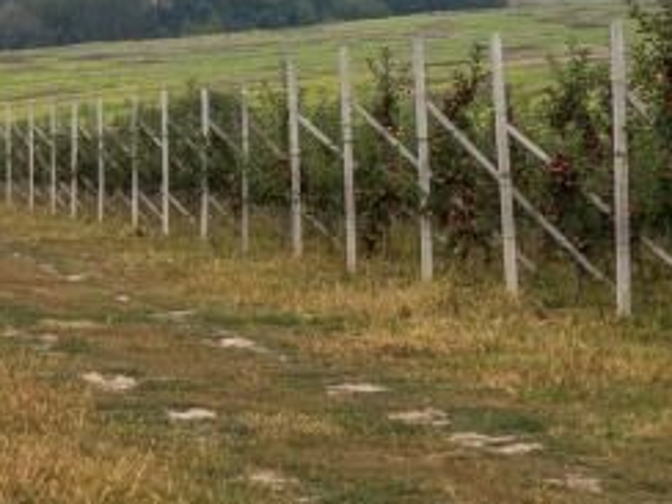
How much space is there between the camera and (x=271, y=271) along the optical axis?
23980 mm

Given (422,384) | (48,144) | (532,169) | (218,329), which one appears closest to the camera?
(422,384)

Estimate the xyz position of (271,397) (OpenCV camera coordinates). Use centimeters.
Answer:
(-41, 93, 1334)

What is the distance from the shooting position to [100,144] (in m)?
37.8

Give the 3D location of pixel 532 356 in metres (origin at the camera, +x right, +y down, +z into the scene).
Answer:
(1.41, 0.75, 15.04)

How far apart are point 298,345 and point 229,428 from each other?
14.4ft

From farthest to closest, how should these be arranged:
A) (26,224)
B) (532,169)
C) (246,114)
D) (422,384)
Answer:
(26,224), (246,114), (532,169), (422,384)

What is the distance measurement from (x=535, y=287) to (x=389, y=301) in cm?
242

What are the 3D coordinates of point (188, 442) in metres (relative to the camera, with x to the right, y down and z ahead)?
(-0.80, 1.03, 11.30)

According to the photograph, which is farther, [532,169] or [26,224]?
[26,224]

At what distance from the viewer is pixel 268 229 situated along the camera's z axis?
32482 mm

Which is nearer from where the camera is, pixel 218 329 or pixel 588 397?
pixel 588 397

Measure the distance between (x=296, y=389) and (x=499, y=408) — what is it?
160 cm

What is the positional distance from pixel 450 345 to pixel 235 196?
57.9ft

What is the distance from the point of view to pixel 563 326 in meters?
17.0

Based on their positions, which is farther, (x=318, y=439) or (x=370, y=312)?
(x=370, y=312)

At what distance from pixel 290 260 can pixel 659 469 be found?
49.3 ft

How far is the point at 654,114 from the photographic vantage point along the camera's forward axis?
753 inches

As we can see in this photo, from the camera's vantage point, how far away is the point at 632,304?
19.2 m

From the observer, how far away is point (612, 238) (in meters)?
20.9

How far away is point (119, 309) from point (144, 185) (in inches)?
761

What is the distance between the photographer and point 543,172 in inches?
847

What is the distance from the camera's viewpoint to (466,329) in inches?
658
